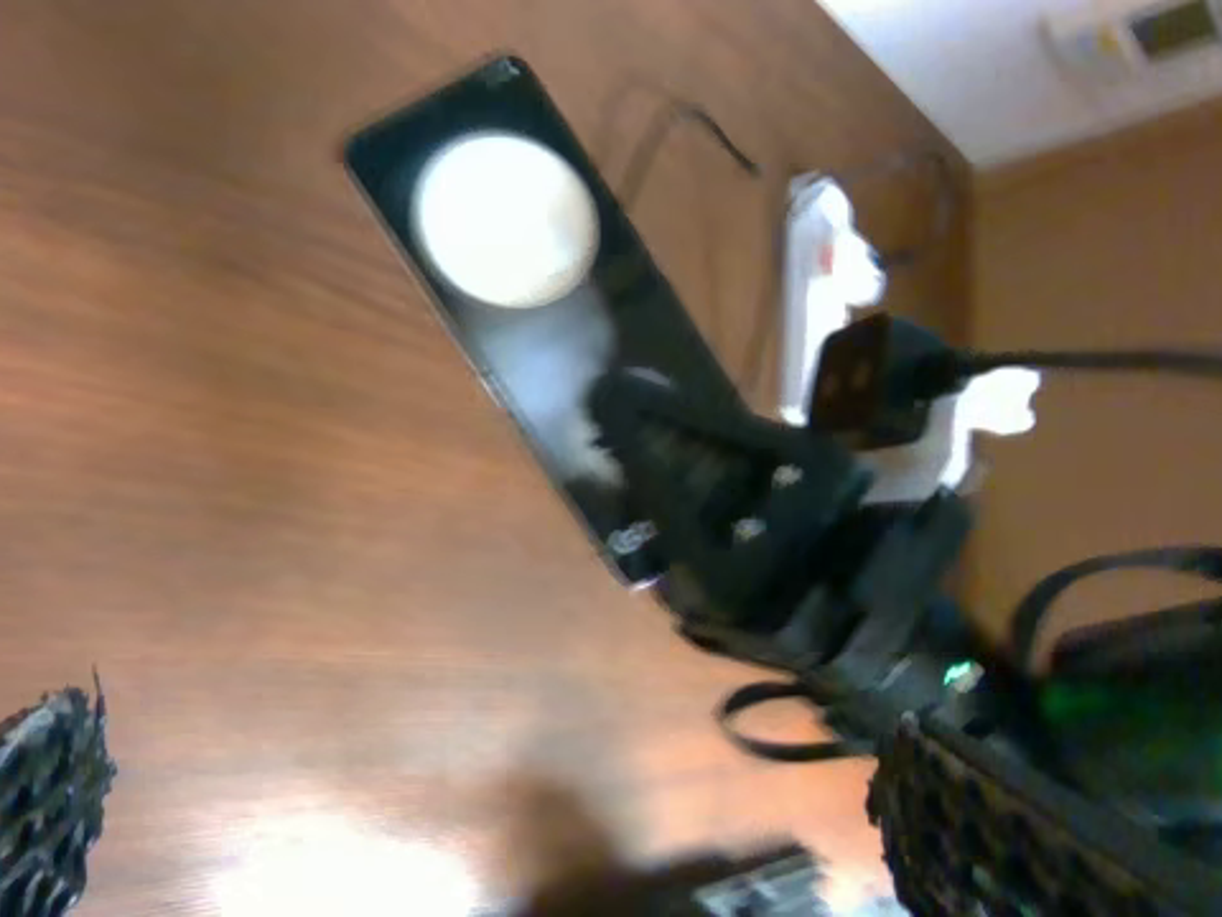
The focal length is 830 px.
Prompt: Suppose someone pokes the black plug so it slides left in the picture; does it go toward the centre or away from the centre of the frame?
A. away from the centre B. toward the centre
Response: B

Prompt: Tearing strips off a print of this image starting at its bottom, which of the round white light or the black plug is torn away first?
A. the round white light B. the black plug
Response: B

Prompt: If the image is cropped to the columns between its left edge and the round white light's center, is the black plug's center inside the crop?
A. yes B. no
Response: B

Prompt: If the image is covered over from the bottom upward, is the black plug hidden before the round white light?
A. no B. yes
Response: B

